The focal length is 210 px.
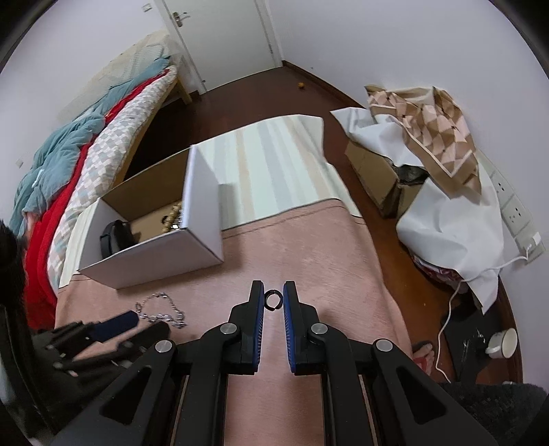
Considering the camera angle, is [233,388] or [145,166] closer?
[233,388]

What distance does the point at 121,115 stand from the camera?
708 millimetres

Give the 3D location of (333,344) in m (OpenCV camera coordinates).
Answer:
(0.021, 0.039, 0.065)

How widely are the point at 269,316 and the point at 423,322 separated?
563 millimetres

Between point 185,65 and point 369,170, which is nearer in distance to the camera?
point 369,170

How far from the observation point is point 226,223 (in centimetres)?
23.8

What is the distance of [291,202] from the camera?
0.757ft

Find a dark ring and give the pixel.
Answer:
(272, 299)

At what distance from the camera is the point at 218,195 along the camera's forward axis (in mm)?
256

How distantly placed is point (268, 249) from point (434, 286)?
0.60 metres

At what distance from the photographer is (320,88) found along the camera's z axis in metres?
1.28

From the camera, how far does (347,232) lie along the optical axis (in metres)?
0.20

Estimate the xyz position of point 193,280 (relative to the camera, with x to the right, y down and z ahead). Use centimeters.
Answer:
(-8.5, 5.1, 21.1)

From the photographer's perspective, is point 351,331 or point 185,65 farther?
point 185,65

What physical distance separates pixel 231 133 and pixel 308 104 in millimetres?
1107

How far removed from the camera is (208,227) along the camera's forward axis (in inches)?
7.80

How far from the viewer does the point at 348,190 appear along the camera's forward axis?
2.511 ft

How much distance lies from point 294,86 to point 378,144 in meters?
1.21
